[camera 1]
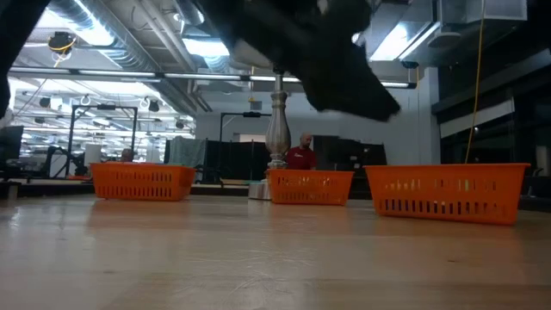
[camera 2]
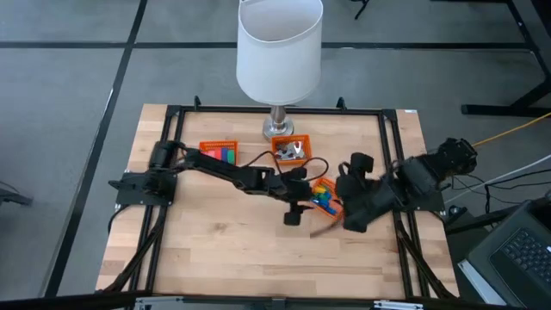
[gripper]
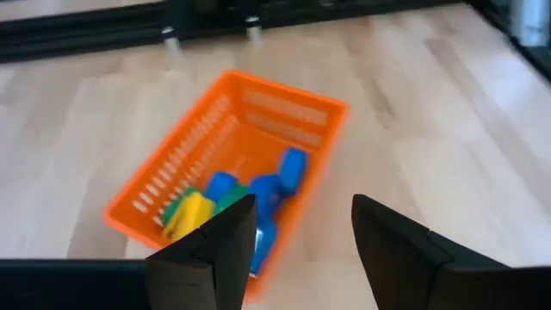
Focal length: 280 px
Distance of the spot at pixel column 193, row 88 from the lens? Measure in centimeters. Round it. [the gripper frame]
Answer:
Measured from the camera, the spot at pixel column 193, row 88 is 32 centimetres away.
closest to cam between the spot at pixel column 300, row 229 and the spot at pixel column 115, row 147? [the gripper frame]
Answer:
Of the spot at pixel column 300, row 229 and the spot at pixel column 115, row 147, the one in front from the camera's view is the spot at pixel column 300, row 229.
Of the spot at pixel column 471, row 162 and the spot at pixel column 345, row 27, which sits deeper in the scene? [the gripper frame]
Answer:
Between the spot at pixel column 345, row 27 and the spot at pixel column 471, row 162, the one that lies farther from the camera is the spot at pixel column 345, row 27.
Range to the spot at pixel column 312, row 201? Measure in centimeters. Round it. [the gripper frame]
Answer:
The distance between the lens and the spot at pixel column 312, row 201 is 23 centimetres.
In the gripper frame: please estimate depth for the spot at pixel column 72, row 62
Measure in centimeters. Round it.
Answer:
Looking through the camera, the spot at pixel column 72, row 62 is about 37 centimetres away.
